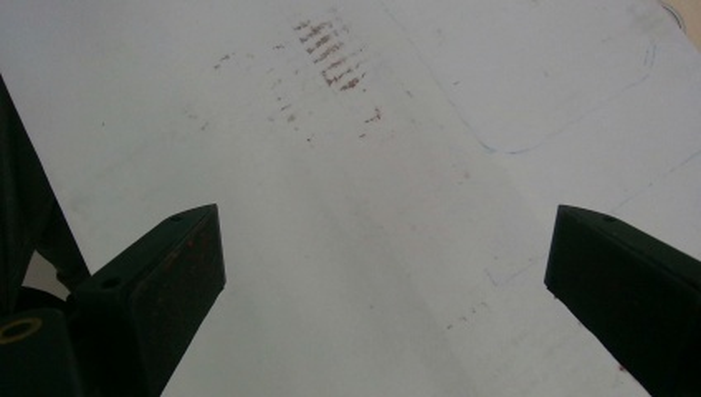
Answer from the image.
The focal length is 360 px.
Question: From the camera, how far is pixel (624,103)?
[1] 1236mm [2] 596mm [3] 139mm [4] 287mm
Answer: 4

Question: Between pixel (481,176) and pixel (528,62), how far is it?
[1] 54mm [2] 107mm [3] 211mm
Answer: 2

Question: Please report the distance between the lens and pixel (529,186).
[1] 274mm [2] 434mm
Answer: 1

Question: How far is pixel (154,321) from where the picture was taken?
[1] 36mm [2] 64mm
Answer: 2

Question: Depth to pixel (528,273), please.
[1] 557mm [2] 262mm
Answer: 2

